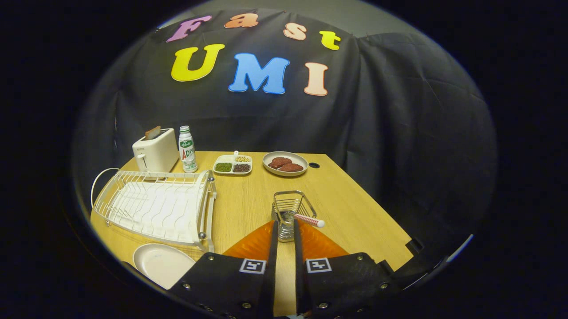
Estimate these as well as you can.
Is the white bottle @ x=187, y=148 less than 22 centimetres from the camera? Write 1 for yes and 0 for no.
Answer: 0
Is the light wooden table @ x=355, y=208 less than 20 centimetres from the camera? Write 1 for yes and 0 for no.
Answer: 0
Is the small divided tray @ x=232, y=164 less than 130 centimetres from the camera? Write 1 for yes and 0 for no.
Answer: 1
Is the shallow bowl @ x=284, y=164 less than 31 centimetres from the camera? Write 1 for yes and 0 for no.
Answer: 0
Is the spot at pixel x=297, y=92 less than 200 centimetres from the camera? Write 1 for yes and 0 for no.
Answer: 1
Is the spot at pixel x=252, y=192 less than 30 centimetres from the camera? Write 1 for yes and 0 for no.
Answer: 0
